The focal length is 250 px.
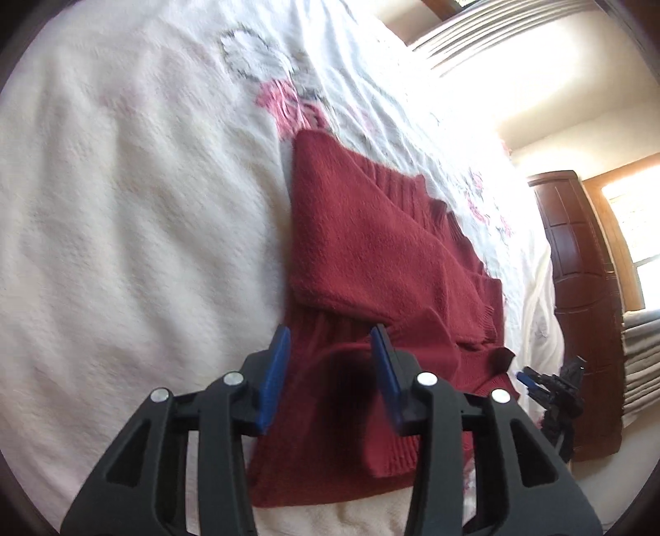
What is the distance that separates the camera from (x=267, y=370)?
84 millimetres

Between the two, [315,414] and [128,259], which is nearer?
[128,259]

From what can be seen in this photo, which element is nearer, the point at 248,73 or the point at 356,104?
the point at 248,73

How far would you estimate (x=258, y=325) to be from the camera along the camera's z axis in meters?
0.16

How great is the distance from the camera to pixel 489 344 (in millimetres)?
381

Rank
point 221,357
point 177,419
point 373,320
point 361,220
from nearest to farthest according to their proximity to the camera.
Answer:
point 177,419
point 221,357
point 373,320
point 361,220

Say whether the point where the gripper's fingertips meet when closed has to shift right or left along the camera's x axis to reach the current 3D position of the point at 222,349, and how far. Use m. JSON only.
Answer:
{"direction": "left", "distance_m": 0.066}

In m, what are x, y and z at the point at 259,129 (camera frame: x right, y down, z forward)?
(-0.064, -0.128, 0.196)

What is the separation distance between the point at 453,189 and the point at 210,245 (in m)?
0.55

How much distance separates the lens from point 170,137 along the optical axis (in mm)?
142

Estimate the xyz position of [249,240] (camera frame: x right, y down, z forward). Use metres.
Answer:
(-0.057, -0.022, 0.170)

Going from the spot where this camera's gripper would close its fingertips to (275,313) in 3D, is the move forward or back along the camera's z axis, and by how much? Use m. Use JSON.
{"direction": "forward", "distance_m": 0.039}

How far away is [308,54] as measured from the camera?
318 mm

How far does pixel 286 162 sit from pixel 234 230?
9.2 centimetres

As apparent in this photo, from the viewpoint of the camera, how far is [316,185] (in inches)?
7.86

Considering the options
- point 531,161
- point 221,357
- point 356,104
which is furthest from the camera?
point 531,161

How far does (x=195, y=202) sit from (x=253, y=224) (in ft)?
0.15

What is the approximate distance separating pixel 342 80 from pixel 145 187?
0.42 meters

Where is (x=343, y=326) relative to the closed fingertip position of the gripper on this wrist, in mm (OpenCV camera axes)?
(10, 8, 65)

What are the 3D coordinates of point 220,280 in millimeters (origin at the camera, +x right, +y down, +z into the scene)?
(-71, 5, 150)

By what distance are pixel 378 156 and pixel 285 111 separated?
0.16 meters

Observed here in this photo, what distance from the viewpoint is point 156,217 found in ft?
0.43

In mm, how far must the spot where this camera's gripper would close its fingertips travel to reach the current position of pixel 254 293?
64

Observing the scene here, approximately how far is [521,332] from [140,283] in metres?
0.86

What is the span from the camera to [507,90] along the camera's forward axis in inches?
45.72

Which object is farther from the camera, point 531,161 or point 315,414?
point 531,161

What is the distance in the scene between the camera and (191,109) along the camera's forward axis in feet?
0.52
